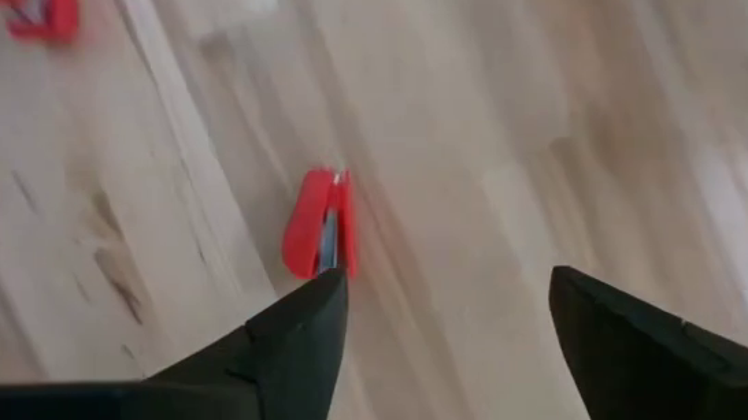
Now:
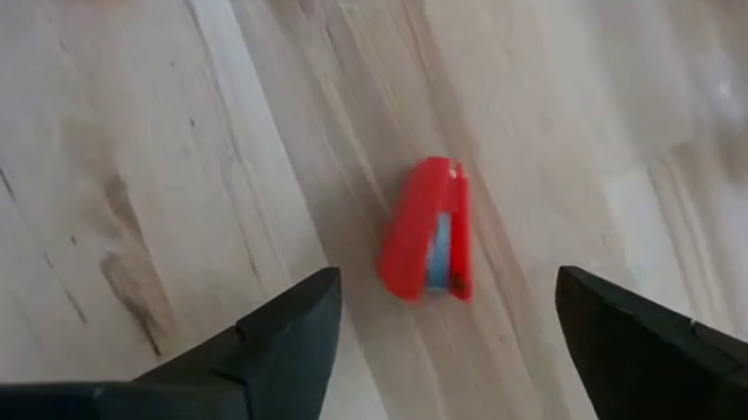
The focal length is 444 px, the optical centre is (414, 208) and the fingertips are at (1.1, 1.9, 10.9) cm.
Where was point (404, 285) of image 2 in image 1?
[301, 266]
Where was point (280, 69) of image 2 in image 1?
[213, 103]
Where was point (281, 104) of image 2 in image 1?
[216, 131]
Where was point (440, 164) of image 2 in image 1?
[322, 175]
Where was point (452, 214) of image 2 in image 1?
[337, 210]
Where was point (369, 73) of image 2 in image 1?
[280, 99]
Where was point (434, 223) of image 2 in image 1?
[322, 218]
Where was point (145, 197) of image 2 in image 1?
[123, 207]
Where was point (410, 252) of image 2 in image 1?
[304, 242]
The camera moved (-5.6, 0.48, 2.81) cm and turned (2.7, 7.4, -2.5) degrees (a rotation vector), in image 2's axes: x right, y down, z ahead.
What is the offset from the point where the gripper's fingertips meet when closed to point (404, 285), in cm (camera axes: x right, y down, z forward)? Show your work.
In image 1: (301, 266)
Lens distortion: small
Without the rotation = (301, 266) rotated by (-2.7, -7.4, 2.5) degrees = (233, 284)
Parallax in x = 233 - 404 = -171 px
Pixels from centre = 233 - 414 = -181 px
Depth = (focal length · move right - pixels from centre · move ahead) / parallax = (444 · (-5.6) - (-181) · 2.81) / (-171) = (-2486.4 - (-508.61)) / (-171) = -1977.79 / (-171) = 11.6 cm
Right of the camera = (x - centre x) · depth / focal length = (404 - 414) · 11.6 / 444 = -0.3 cm
Down from the camera = (y - centre y) · depth / focal length = (285 - 208) · 11.6 / 444 = 2.0 cm
Offset = (right, down, depth) - fingertips = (-0.3, 2.0, 11.6) - (1.1, 1.9, 10.9) = (-1.4, 0.1, 0.7) cm
Would the fingertips close on that exact spot? maybe
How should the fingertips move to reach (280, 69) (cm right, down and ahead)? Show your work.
In image 1: (213, 103)
Lens distortion: small
Without the rotation = (213, 103) rotated by (-2.7, -7.4, 2.5) degrees = (147, 108)
Parallax in x = 147 - 280 = -133 px
Pixels from centre = 147 - 414 = -267 px
Depth = (focal length · move right - pixels from centre · move ahead) / parallax = (444 · (-5.6) - (-267) · 2.81) / (-133) = (-2486.4 - (-750.27)) / (-133) = -1736.13 / (-133) = 13.1 cm
Right of the camera = (x - centre x) · depth / focal length = (280 - 414) · 13.1 / 444 = -4.0 cm
Down from the camera = (y - centre y) · depth / focal length = (69 - 208) · 13.1 / 444 = -4.1 cm
Offset = (right, down, depth) - fingertips = (-4.0, -4.1, 13.1) - (1.1, 1.9, 10.9) = (-5.1, -6.0, 2.2) cm
Would the fingertips close on that exact spot? no
